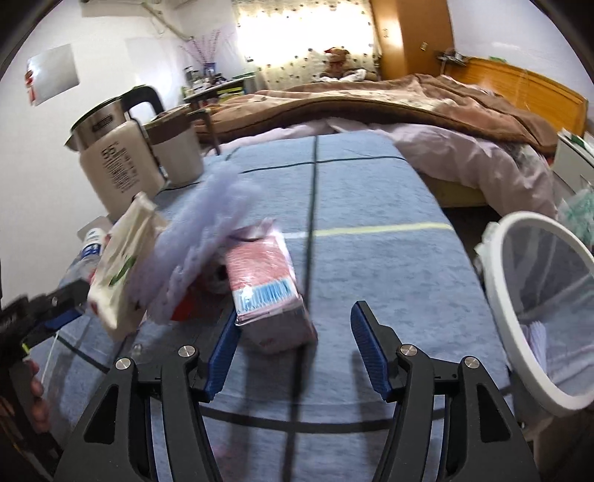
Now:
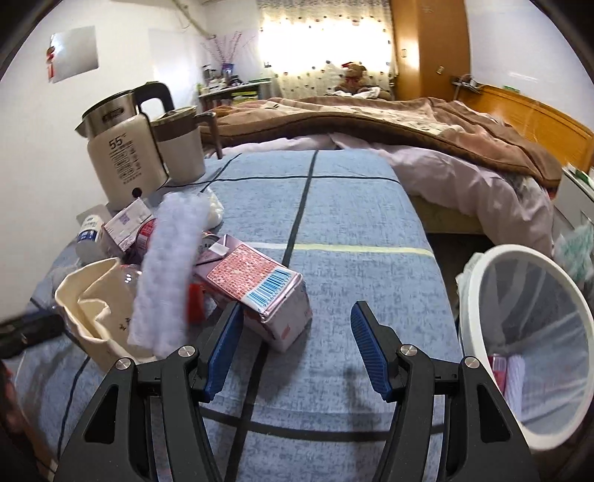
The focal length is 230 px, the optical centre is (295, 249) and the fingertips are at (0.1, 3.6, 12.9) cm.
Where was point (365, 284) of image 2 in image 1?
[394, 263]
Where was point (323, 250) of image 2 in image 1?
[345, 233]
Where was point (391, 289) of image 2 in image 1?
[420, 266]
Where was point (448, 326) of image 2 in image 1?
[478, 297]
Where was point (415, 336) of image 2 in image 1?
[450, 309]
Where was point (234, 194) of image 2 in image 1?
[240, 187]
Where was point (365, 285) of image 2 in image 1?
[394, 264]
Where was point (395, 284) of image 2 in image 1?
[423, 261]
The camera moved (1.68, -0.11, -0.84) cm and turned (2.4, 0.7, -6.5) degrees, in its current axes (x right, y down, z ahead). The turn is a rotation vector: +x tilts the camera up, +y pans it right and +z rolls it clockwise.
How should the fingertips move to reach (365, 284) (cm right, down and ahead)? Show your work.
In image 1: (394, 263)
Lens distortion: too large to triangulate
Depth by eye ≈ 17.3 cm
Right of the camera ≈ 5.5 cm
Down from the camera ≈ 2.7 cm
Offset = (right, down, depth) - fingertips = (5.5, 2.7, 17.3) - (0.1, 3.6, 12.9) = (5.4, -0.9, 4.4) cm
If I closed now, would that point be between the fingertips? no
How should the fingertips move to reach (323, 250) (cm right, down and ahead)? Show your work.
In image 1: (345, 233)
Lens distortion: small
Without the rotation = (345, 233) rotated by (-2.4, -0.7, 6.5) degrees = (343, 248)
Disparity in x = 343 - 323 = 20 px
Pixels from centre = 343 - 295 = 48 px
Depth = (focal length × move right - pixels from centre × move ahead) / disparity = (230 × 1.68 - 48 × (-0.84)) / 20 = (386.4 - (-40.32)) / 20 = 426.72 / 20 = 21.3 cm
Right of the camera = (x - centre x) × depth / focal length = (323 - 295) × 21.3 / 230 = 2.6 cm
Down from the camera = (y - centre y) × depth / focal length = (250 - 249) × 21.3 / 230 = 0.1 cm
Offset = (right, down, depth) - fingertips = (2.6, 0.1, 21.3) - (0.1, 3.6, 12.9) = (2.5, -3.5, 8.4) cm
If I closed now, would that point be between the fingertips? no
